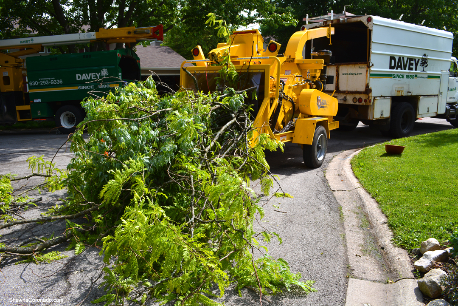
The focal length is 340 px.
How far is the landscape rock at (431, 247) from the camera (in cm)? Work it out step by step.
Opposite edges: (420, 248), (439, 243)
Actual size ≈ 22.3 cm
Size in the image = √((439 − 420)² + (248 − 243)²) = 20 px
Depth = focal length × actual size / size in the image = 340 × 22.3 / 20 = 379.1 cm
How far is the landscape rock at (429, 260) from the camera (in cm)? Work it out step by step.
Opposite edges: (414, 267), (447, 251)
Actual size ≈ 37.8 cm
Size in the image = √((447 − 414)² + (267 − 251)²) = 37 px
Depth = focal length × actual size / size in the image = 340 × 37.8 / 37 = 347.4 cm
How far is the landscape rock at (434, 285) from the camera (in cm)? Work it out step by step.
Opposite edges: (418, 287), (445, 287)
Actual size ≈ 24.3 cm
Size in the image = 445 − 418 = 27 px
Depth = focal length × actual size / size in the image = 340 × 24.3 / 27 = 306.0 cm
